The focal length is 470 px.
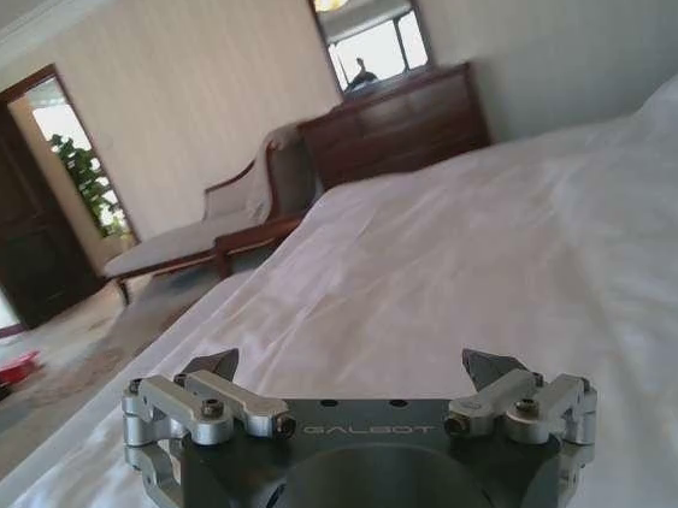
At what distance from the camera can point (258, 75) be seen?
3.579 meters

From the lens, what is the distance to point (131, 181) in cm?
423.1

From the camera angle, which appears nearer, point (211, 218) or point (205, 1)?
point (205, 1)

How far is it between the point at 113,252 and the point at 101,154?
1582 mm

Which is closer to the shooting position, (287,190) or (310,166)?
(287,190)

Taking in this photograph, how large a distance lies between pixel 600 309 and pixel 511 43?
10.031ft

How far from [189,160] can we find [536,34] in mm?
2794

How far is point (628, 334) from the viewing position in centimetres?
45.9

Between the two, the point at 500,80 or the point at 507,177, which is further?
the point at 500,80

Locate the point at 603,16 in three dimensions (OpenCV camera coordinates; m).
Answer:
(1.620, -1.457, 2.885)

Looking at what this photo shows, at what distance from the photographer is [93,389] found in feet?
7.984

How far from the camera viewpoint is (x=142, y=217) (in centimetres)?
433.9

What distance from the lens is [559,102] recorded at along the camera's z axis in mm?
3124

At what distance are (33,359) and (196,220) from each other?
1682mm

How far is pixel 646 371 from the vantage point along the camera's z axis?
0.409 metres

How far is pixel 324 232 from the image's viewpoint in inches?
45.31

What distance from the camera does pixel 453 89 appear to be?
2831 mm

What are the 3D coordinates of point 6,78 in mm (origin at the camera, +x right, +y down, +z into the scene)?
(-3016, -1592, 4171)

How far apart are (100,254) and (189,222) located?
4.947 feet

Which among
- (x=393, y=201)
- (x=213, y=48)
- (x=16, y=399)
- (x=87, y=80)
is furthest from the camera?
(x=87, y=80)

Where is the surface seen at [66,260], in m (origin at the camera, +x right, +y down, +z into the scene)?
(-2.691, 0.067, 4.585)

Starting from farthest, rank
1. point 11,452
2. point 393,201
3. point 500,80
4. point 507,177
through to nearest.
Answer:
point 500,80 → point 11,452 → point 393,201 → point 507,177

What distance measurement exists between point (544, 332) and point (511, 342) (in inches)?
1.43
